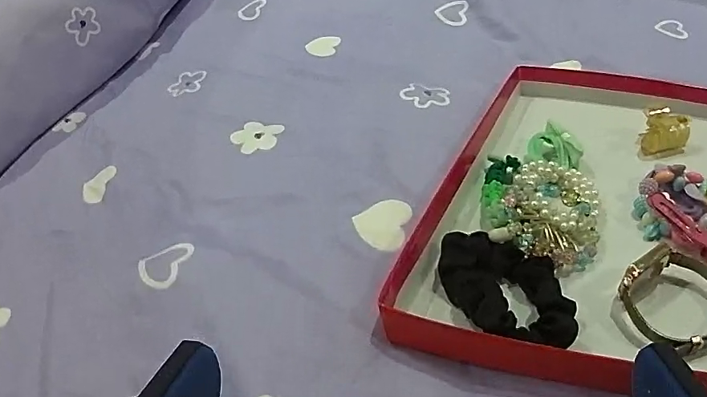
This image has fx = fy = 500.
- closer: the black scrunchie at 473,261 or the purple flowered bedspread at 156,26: The black scrunchie
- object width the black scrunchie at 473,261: 3 inches
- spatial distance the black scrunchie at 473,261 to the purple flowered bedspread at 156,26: 21 inches
